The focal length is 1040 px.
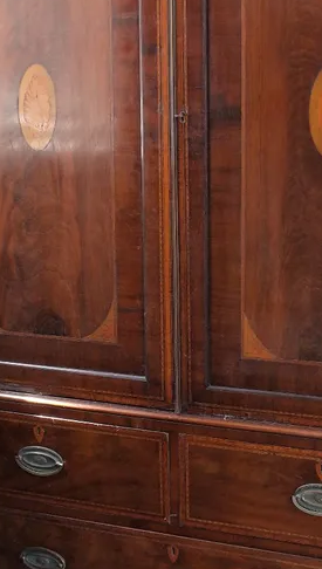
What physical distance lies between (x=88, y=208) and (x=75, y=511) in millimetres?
620

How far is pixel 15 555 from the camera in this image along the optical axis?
2.23 metres

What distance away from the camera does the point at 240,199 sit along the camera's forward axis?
189 cm

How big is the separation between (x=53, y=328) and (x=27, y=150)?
36 cm

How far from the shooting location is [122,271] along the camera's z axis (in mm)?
2010

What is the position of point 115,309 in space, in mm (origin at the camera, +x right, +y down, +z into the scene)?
(-88, 49, 2033)

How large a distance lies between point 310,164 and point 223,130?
0.18m

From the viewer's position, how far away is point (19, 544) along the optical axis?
2.22 metres

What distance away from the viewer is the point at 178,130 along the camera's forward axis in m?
1.91

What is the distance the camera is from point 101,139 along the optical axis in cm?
198

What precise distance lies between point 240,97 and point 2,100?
50 centimetres

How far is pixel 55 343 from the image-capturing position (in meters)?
2.11

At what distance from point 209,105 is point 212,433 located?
0.61m

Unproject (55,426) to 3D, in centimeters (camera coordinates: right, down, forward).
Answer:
(-21, 29, 212)

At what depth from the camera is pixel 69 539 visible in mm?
2161

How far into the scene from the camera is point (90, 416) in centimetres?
208

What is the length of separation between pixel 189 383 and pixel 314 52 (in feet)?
2.16

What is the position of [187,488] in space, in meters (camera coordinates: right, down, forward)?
(0.05, 0.39, 2.02)
